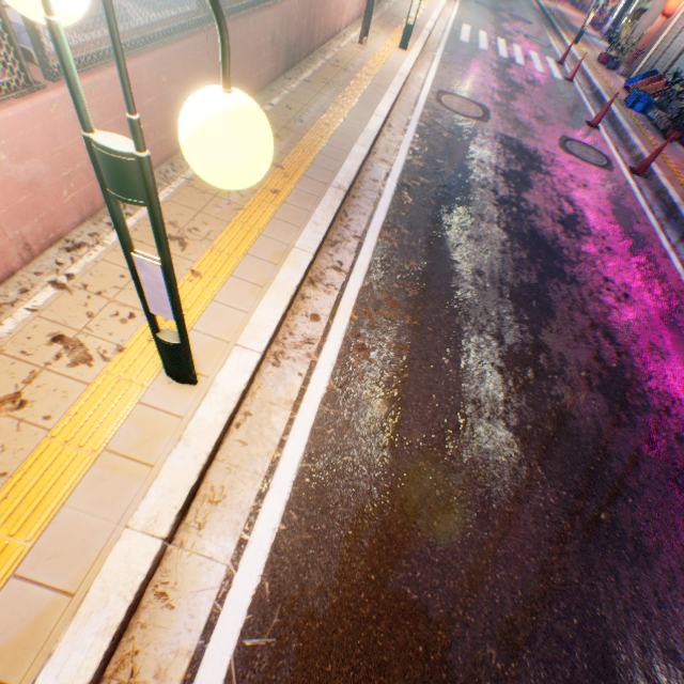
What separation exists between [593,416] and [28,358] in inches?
193

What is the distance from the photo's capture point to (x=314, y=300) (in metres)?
3.51

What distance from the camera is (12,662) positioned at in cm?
156

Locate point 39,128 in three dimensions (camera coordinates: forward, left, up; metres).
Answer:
(2.42, 2.14, 1.51)

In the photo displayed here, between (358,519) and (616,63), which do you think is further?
(616,63)

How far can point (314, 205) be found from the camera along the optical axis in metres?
4.13

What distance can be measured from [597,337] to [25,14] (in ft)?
17.6

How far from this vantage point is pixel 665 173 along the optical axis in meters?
8.20

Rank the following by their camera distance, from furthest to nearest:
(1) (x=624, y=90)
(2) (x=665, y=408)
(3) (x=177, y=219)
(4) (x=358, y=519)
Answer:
(1) (x=624, y=90)
(2) (x=665, y=408)
(3) (x=177, y=219)
(4) (x=358, y=519)

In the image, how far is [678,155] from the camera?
9445mm

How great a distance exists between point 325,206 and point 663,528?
4577 millimetres

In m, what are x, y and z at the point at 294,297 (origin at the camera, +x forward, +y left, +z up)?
(3.36, 0.47, 0.44)

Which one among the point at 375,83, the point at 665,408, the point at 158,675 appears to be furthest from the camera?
the point at 375,83

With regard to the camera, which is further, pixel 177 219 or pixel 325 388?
pixel 177 219

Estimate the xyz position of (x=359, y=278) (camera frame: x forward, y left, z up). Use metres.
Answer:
(3.89, -0.20, 0.72)

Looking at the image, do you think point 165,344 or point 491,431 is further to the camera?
point 491,431

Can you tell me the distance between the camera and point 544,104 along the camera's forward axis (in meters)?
10.1

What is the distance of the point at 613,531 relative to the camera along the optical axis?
111 inches

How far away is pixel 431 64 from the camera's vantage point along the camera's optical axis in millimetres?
9742

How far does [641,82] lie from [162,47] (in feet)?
55.9

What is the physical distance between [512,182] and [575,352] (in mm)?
3920

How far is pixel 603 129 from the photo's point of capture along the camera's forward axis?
9992mm

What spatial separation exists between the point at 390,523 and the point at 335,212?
3.37m
